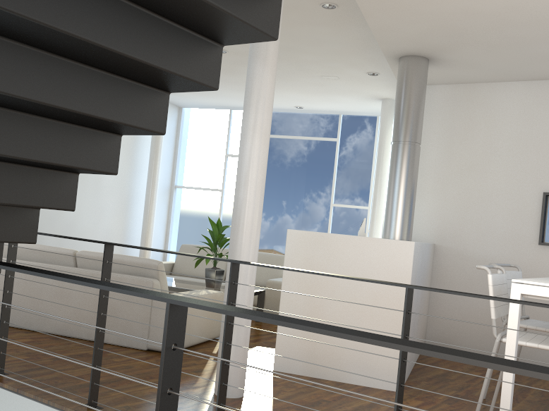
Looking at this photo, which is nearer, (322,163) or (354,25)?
(354,25)

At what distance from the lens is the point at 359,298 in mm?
3557

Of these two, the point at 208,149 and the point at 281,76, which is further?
the point at 208,149

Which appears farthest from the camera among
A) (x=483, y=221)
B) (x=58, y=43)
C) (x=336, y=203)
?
(x=336, y=203)

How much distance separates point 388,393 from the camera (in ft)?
11.2

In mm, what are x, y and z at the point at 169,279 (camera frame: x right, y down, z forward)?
(-941, 667, 5629)

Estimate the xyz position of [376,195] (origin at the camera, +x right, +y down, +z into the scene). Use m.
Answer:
(1.14, -0.11, 6.96)

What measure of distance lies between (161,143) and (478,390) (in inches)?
209

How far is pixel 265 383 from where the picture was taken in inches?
133

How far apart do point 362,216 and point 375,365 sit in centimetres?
465

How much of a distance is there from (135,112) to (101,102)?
0.15m

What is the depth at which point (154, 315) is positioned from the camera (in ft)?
12.7

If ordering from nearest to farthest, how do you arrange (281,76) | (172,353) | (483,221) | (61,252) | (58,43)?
(172,353), (58,43), (61,252), (483,221), (281,76)

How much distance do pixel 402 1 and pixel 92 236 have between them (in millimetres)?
4829

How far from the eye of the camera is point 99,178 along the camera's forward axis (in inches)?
285

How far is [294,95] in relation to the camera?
733cm

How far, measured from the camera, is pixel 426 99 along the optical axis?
212 inches

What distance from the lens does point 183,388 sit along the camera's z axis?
312 cm

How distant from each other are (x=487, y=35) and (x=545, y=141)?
49.6 inches

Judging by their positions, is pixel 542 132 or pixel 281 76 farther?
pixel 281 76

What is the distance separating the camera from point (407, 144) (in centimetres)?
455

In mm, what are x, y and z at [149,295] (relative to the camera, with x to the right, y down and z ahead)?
(-213, 155, 1072)

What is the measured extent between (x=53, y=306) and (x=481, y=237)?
328 cm
